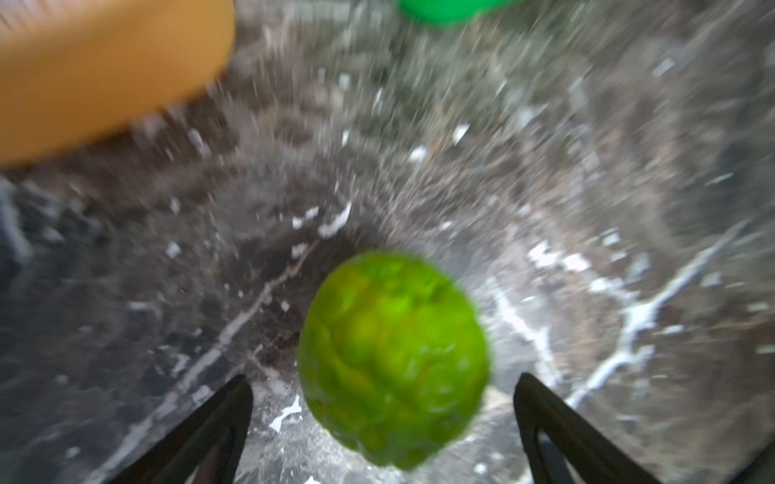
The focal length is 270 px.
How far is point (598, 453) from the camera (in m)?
0.061
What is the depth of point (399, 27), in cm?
15.3
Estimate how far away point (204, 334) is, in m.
0.132
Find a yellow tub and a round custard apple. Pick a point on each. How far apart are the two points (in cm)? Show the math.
Yellow tub: pixel (98, 61), depth ≈ 8.7 cm
Round custard apple: pixel (394, 364), depth ≈ 7.7 cm
Gap in the image plane ≈ 12.8 cm
Depth gap = 8.7 - 7.7 = 1.0 cm
Straight-line distance = √(gap in the image plane² + depth gap²) = √(12.8² + 1.0²) = 12.8 cm
